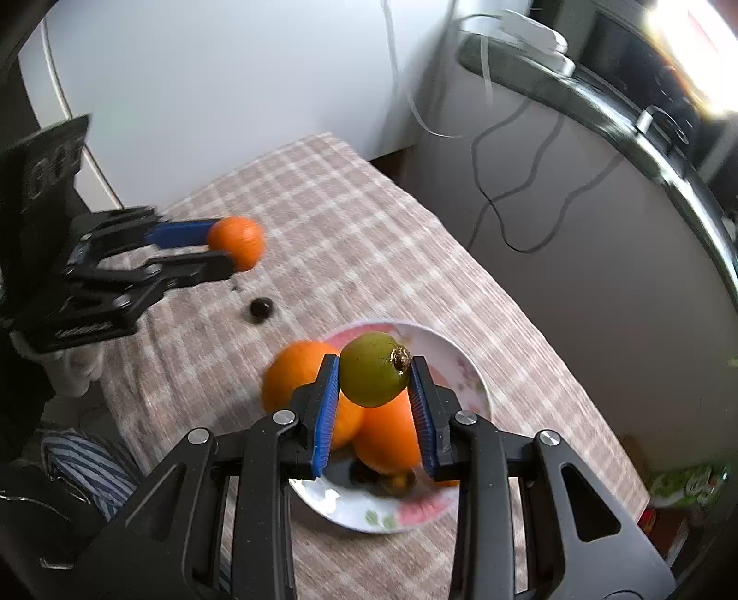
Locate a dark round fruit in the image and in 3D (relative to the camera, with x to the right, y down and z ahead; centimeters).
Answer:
(260, 308), at (-10.4, 1.5, 25.5)

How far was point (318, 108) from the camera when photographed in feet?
1.295

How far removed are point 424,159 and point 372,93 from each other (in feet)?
0.807

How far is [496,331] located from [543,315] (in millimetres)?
398

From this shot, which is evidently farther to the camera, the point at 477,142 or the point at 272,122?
the point at 477,142

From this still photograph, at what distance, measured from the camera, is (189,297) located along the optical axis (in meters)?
0.265

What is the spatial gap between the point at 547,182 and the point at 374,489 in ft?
1.682

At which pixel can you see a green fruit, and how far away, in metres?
[374,368], 0.109 metres

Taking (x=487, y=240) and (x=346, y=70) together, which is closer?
(x=346, y=70)

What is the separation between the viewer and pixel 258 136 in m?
0.368

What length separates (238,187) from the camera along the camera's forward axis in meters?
0.345

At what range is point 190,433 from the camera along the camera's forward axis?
63 mm

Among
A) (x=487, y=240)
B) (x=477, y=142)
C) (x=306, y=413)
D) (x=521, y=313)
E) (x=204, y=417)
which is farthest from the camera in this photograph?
(x=487, y=240)

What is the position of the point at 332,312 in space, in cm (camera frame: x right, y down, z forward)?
(-3.8, 2.0, 27.6)

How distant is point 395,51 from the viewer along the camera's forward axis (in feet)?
1.204

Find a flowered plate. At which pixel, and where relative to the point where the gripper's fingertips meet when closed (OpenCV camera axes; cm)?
(461,364), offset (7.7, 2.6, 10.2)

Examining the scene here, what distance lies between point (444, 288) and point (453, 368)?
0.318 ft

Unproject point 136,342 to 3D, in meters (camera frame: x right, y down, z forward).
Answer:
(-0.258, 0.056, 0.230)

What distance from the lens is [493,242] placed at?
22.98 inches

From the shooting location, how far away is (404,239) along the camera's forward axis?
1.062 feet

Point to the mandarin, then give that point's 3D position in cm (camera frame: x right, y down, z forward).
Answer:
(237, 242), at (-7.7, -2.8, 15.0)
